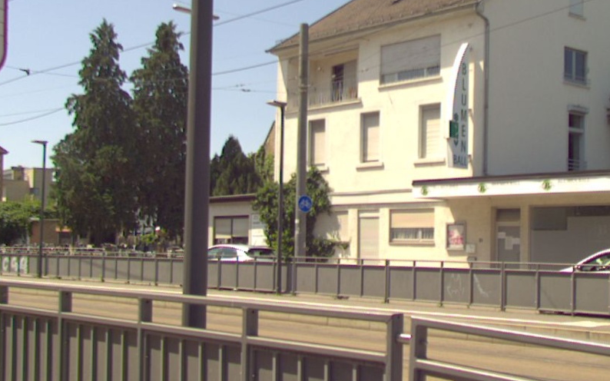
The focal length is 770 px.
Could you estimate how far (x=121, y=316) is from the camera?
53.5ft

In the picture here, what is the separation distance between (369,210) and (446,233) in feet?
12.9

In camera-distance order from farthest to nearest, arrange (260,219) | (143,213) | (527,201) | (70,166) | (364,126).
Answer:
(143,213), (70,166), (260,219), (364,126), (527,201)

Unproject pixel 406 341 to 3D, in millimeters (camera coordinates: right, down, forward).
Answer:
(1612, 2339, 12079)

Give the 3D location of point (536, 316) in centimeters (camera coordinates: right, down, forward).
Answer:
(430, 226, 1398)

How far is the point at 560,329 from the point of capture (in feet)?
35.6

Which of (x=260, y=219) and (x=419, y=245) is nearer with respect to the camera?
(x=419, y=245)

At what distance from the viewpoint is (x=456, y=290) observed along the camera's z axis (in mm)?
15242

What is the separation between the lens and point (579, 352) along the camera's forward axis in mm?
10576

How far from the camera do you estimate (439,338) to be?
12204 mm

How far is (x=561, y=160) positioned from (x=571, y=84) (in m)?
3.08

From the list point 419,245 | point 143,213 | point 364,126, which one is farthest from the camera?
point 143,213

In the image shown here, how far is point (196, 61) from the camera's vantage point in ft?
11.4

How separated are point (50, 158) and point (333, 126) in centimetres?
2595

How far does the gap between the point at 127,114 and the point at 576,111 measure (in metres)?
32.0

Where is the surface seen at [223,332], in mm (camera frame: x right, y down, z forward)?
(-1397, 2419, 13308)

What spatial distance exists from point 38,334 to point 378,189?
19.6 meters

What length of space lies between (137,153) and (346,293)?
126ft

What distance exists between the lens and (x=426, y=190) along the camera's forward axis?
87.1 feet

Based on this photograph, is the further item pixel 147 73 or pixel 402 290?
pixel 147 73

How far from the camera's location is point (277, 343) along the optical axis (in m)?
11.8

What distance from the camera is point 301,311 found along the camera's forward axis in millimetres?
14433

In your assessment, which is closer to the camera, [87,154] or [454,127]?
[454,127]
